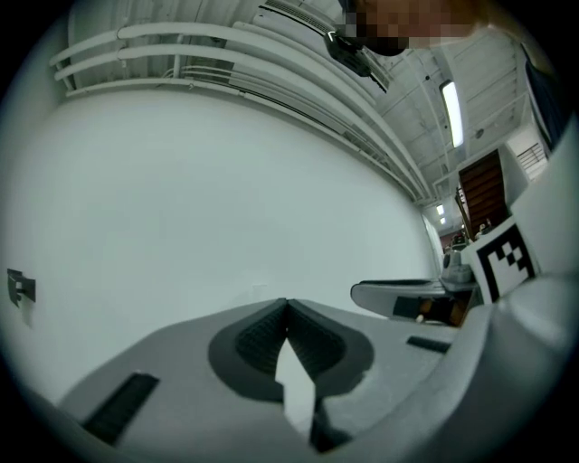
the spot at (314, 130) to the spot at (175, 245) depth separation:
78.2 centimetres
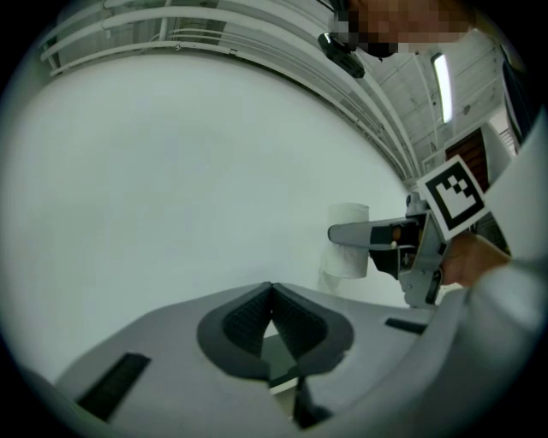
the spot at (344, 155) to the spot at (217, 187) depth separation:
38.8 centimetres
